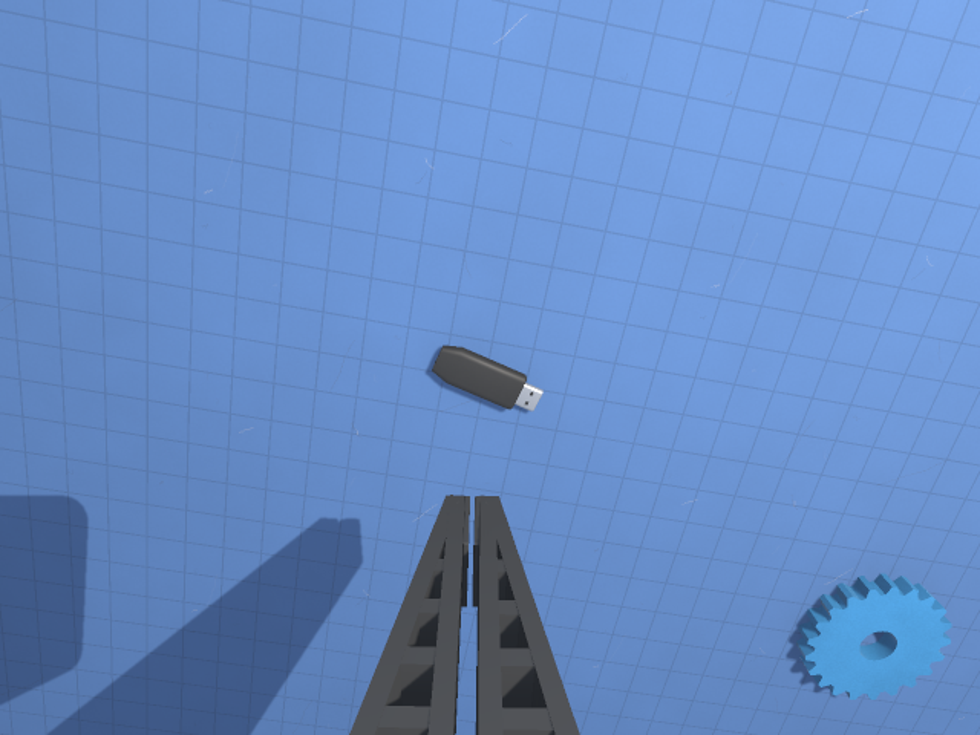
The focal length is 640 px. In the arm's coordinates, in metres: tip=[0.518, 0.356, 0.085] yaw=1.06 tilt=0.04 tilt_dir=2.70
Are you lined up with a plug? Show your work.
Plug: at (486, 378)
Going straight down, the gripper lands at: (475, 405)
Error right in the image ≈ 0.003 m
Error up in the image ≈ 0.011 m
Image right, in the arm's axes = (cos(yaw), sin(yaw)) = (cos(1.06), sin(1.06)) = (0.489, 0.872)
Image up, in the arm's axes = (-sin(yaw), cos(yaw)) = (-0.872, 0.489)
Move = error right × image right + error up × image up = 0.003 × (0.489, 0.872) + 0.011 × (-0.872, 0.489) = (-0.008, 0.008) m
New position = tip + move = (0.518, 0.356) + (-0.008, 0.008) = (0.510, 0.364) m
Length of the move = √((-0.008)² + 0.008²) = 0.011 m
Lined up (within 0.02 m)? 0.011 < 0.02, so yes
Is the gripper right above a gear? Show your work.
Gear: at (865, 616)
Going straight down, the gripper lands at: (475, 405)
Error right in the image ≈ 0.147 m
Error up in the image ≈ -0.078 m
Image right, in the arm's axes = (cos(yaw), sin(yaw)) = (cos(1.06), sin(1.06)) = (0.489, 0.872)
Image up, in the arm's axes = (-sin(yaw), cos(yaw)) = (-0.872, 0.489)
Move = error right × image right + error up × image up = 0.147 × (0.489, 0.872) + (-0.078) × (-0.872, 0.489) = (0.140, 0.090) m
New position = tip + move = (0.518, 0.356) + (0.140, 0.090) = (0.658, 0.446) m
Length of the move = √(0.140² + 0.090²) = 0.166 m
Lined up (within 0.02 m)? 0.166 ≥ 0.02, so no
